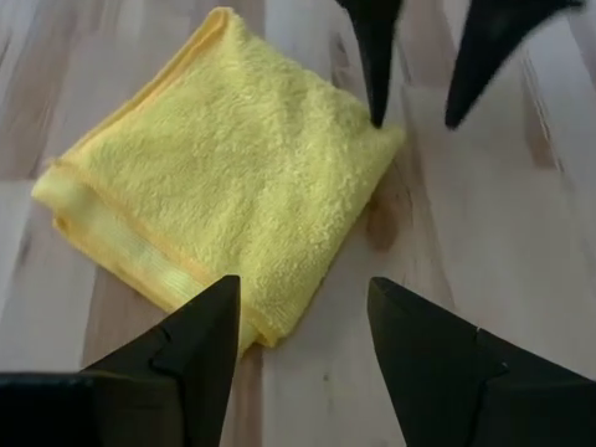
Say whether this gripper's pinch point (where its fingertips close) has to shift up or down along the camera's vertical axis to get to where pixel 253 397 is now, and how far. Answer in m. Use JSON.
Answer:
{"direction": "down", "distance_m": 0.064}

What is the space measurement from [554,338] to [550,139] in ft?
0.417

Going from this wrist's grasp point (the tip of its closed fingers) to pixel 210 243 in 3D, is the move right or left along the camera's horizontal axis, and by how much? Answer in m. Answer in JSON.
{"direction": "left", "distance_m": 0.049}

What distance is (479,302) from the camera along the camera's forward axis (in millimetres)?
217

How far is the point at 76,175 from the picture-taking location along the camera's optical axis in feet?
0.682

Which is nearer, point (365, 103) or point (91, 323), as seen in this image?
point (91, 323)

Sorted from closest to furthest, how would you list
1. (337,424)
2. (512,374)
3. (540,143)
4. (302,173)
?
(512,374) < (337,424) < (302,173) < (540,143)

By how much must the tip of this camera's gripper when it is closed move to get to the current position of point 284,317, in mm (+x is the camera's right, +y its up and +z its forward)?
(-10, -26, 88)

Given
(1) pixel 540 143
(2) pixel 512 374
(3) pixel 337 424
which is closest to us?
(2) pixel 512 374

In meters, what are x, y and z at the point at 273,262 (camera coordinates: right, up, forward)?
(-0.012, -0.020, 0.201)

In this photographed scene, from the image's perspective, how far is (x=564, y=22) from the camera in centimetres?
31.0

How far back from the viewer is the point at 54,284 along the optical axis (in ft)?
0.669

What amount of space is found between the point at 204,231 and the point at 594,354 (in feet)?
0.684

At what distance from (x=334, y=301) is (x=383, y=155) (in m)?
0.087

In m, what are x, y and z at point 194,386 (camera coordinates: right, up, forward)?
(-0.016, -0.026, 0.062)

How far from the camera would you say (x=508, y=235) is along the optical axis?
23.5 centimetres

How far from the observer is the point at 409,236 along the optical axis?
0.754 ft

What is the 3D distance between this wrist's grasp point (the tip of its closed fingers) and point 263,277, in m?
0.091

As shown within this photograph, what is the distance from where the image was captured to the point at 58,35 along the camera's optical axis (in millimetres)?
273

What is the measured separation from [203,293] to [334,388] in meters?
0.129

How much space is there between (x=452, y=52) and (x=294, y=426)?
26.3 cm

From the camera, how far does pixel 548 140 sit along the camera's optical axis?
10.38 inches

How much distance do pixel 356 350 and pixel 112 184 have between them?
0.506ft

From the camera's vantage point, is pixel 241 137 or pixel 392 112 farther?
pixel 392 112

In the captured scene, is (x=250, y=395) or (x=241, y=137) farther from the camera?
(x=241, y=137)

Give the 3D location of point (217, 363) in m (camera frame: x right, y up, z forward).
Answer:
(-0.016, -0.027, 0.077)

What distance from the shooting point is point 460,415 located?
65 mm
